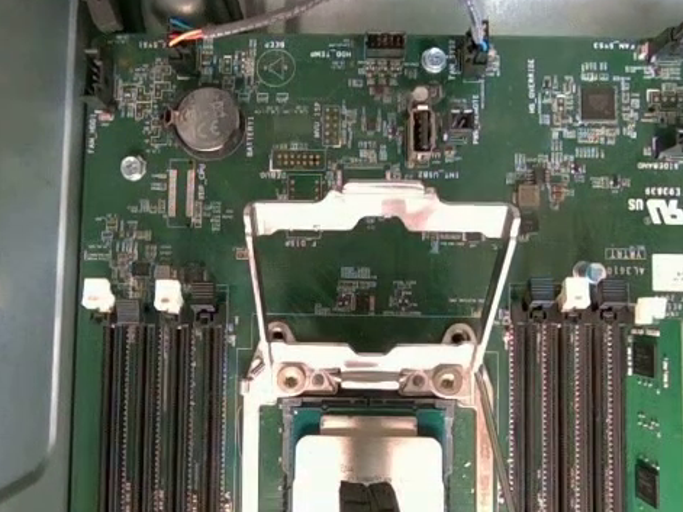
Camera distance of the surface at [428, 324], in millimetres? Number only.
176
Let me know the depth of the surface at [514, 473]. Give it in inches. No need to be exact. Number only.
7
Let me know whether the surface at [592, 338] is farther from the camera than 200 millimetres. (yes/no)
no
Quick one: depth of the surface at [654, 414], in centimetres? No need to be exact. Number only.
15
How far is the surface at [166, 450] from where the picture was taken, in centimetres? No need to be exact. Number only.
17
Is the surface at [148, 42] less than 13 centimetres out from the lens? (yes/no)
no
